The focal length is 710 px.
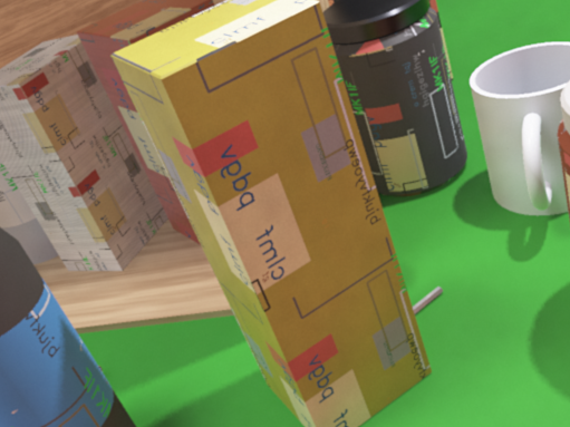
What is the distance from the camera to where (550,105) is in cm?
40.9

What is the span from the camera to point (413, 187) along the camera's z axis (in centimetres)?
51.2

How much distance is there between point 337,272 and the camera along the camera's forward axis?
1.044 feet

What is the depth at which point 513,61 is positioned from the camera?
1.549 ft

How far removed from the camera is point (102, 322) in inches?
19.92

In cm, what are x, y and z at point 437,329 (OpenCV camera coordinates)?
(8.6, 6.6, 39.6)

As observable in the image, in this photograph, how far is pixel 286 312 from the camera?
12.25 inches

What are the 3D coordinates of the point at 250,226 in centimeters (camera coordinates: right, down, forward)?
(-1.4, 0.5, 28.9)

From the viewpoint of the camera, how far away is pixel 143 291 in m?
0.523

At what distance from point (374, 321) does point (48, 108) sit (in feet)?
0.957

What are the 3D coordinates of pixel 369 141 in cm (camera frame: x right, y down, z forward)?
(6.1, -5.2, 50.4)

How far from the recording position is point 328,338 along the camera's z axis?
32.8 cm

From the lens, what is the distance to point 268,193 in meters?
0.288
